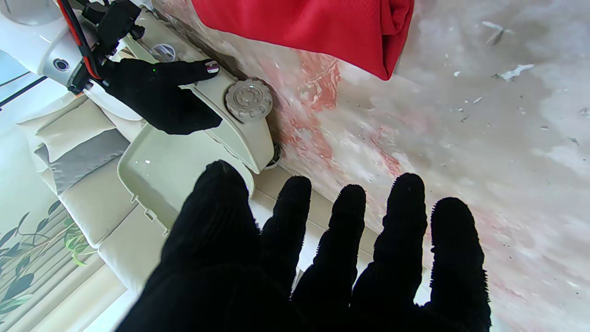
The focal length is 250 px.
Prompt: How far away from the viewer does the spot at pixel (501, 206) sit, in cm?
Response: Somewhere near 20.0 centimeters.

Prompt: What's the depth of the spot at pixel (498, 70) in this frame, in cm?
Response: Somewhere near 13.2 centimeters.

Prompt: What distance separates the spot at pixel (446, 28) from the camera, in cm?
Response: Around 13.5 centimeters.

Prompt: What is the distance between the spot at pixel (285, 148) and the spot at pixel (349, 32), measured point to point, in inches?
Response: About 11.4 inches apart.

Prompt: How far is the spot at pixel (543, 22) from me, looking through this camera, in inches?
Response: 4.2 inches or so.

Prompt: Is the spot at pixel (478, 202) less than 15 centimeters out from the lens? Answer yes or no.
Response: no

